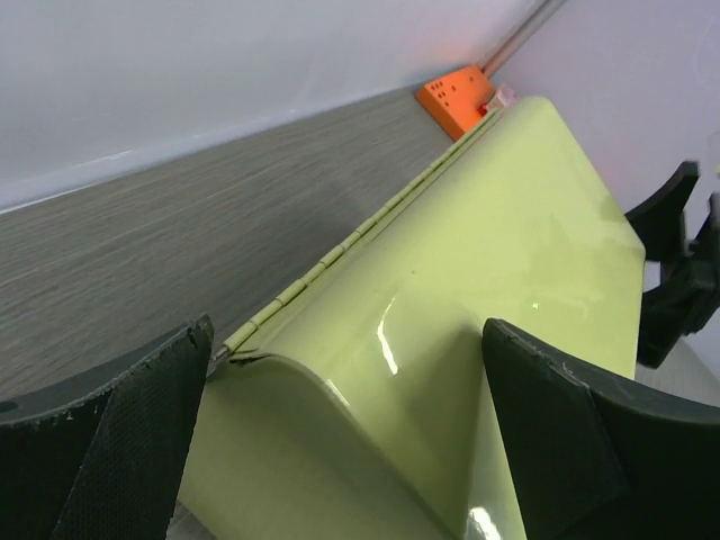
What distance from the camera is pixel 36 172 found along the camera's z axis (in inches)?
11.05

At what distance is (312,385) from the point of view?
0.112 m

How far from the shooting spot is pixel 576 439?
0.087 metres

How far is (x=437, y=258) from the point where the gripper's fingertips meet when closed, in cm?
4.0

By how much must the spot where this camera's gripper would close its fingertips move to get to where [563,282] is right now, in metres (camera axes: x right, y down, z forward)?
(0.102, -0.013, 0.066)

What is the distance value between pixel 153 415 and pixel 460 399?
3.45 inches

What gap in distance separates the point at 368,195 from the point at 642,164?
1.756 ft

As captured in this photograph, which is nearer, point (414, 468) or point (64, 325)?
point (414, 468)

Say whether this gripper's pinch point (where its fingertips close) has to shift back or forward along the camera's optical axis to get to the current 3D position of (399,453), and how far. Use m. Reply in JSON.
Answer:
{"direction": "back", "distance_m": 0.031}

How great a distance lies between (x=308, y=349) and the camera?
0.116 metres

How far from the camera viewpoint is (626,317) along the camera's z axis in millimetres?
253

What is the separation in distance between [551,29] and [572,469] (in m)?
0.809

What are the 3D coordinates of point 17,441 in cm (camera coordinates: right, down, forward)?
(-5.0, 2.5, 6.3)

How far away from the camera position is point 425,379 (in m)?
0.133

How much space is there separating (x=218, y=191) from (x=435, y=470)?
30.2cm

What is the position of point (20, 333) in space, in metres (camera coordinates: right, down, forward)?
(-0.191, 0.034, 0.245)

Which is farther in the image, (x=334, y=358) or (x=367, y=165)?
(x=367, y=165)

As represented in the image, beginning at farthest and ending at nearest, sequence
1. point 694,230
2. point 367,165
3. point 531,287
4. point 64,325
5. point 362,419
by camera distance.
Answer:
point 694,230 → point 367,165 → point 64,325 → point 531,287 → point 362,419

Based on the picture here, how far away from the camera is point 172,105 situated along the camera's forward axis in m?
0.317

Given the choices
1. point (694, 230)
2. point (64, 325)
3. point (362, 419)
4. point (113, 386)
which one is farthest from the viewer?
point (694, 230)

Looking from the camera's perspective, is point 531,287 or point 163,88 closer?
point 531,287

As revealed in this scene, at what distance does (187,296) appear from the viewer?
30.7cm

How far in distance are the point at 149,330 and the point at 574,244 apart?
10.34 inches

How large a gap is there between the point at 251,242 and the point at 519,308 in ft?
0.778

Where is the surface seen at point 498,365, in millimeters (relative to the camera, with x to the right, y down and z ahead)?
(41, 28, 131)

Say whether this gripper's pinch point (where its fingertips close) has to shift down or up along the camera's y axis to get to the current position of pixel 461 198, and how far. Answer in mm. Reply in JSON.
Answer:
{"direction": "up", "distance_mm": 50}

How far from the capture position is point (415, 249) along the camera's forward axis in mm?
155
